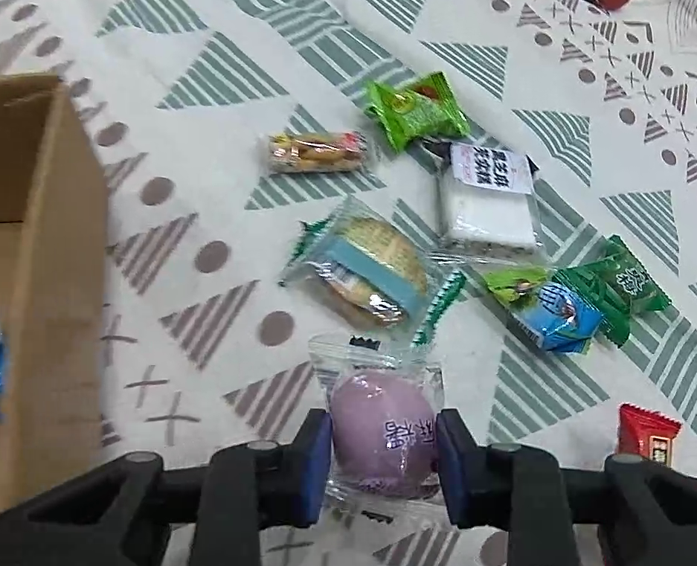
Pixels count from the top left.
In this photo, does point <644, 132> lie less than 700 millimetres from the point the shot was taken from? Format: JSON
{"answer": true}
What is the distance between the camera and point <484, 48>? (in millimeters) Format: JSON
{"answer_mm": 383}
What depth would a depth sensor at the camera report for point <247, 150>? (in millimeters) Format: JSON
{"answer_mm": 296}
